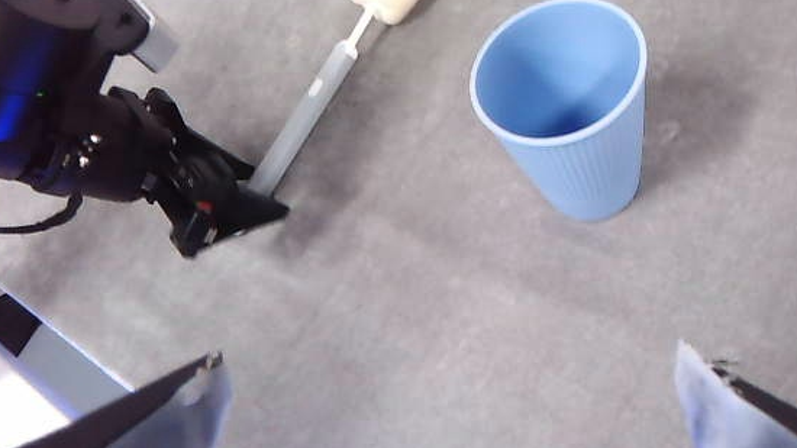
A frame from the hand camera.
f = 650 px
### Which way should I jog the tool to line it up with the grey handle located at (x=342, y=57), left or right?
Left

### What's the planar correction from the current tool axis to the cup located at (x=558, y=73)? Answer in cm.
Right by 5.3 cm, then up by 3.2 cm

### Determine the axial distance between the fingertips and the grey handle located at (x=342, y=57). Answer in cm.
Approximately 38.4 cm

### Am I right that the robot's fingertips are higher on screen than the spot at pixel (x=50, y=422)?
Yes

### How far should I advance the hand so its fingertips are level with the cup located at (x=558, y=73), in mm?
Approximately 236 mm

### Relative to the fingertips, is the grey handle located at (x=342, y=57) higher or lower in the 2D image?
Higher

